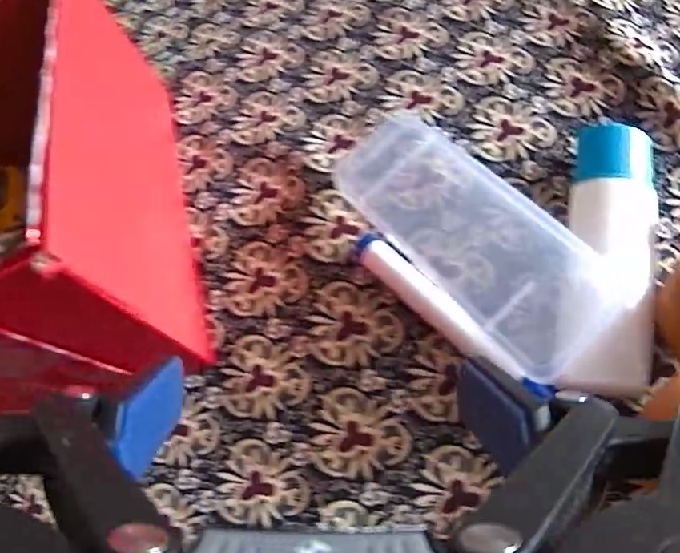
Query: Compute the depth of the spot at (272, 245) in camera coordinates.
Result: I'd estimate 30.0 cm.
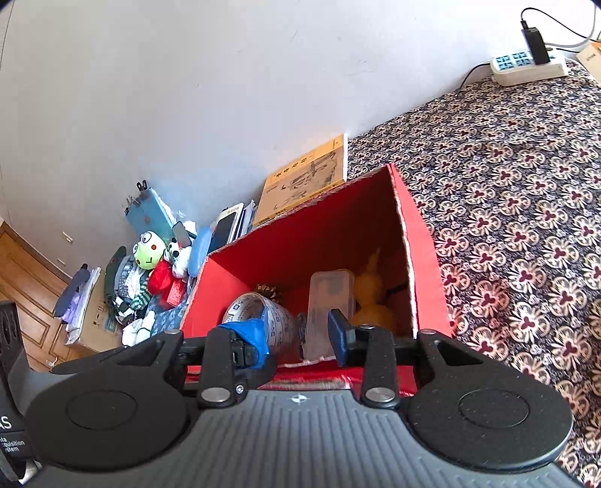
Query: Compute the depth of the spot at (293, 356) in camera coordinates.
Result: I'd estimate 33.7 cm.
